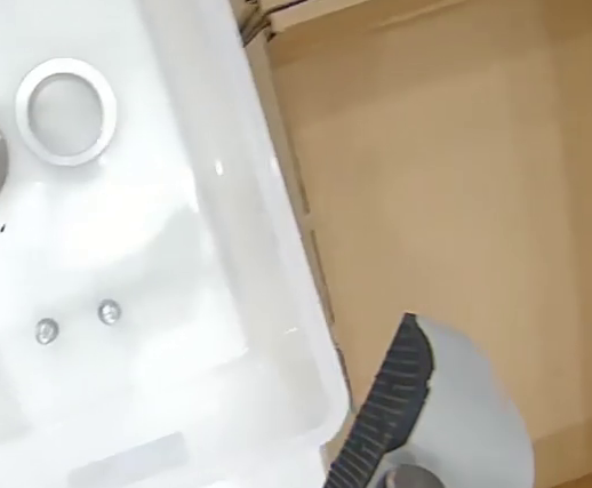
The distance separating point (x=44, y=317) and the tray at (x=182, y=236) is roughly 8.7cm.
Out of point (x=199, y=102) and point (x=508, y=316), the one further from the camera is point (x=508, y=316).
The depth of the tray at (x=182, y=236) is 29.2cm.
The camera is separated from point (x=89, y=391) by 28.5cm.
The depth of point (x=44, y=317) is 27.3cm.
